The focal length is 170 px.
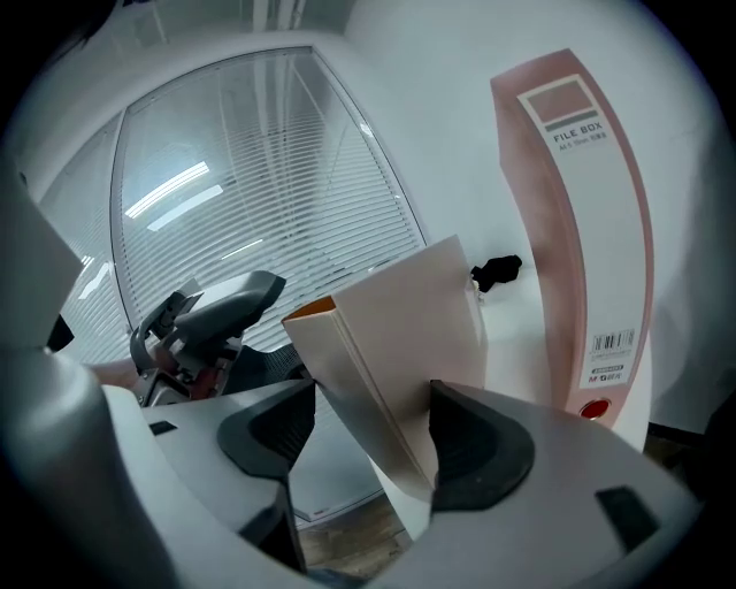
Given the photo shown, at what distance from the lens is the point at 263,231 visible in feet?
1.529

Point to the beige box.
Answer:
(414, 335)

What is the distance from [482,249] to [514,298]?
14.03 inches

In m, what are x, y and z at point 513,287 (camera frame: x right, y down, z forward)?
(0.486, -0.026, 0.493)

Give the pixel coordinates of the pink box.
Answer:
(587, 217)

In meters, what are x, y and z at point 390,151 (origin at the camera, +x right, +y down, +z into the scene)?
(0.080, -0.573, 0.578)

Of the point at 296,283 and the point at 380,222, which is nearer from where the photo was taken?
the point at 296,283

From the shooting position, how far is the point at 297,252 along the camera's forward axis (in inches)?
19.92

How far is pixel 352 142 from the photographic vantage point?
574 millimetres

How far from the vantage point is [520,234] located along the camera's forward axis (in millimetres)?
533

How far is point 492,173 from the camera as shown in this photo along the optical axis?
50.6 centimetres

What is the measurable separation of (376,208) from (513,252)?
58.7cm

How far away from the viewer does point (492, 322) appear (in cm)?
39.0

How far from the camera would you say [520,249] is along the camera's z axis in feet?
1.835

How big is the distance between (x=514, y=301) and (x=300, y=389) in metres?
0.565

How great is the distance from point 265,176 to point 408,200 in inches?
20.37

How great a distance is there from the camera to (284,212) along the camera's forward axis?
1.604 feet

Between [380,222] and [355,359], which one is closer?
[355,359]
